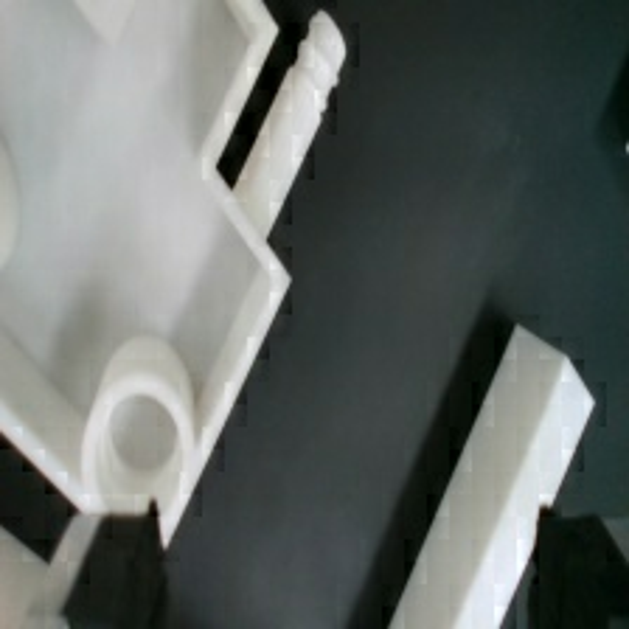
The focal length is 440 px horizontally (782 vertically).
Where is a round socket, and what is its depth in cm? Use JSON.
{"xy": [136, 428], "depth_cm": 16.2}
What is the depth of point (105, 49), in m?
0.144
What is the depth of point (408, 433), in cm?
19.7
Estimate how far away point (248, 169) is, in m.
0.150
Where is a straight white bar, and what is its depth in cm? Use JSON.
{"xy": [529, 450], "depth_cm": 18.1}
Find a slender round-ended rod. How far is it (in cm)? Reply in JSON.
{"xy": [285, 127], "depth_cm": 14.9}
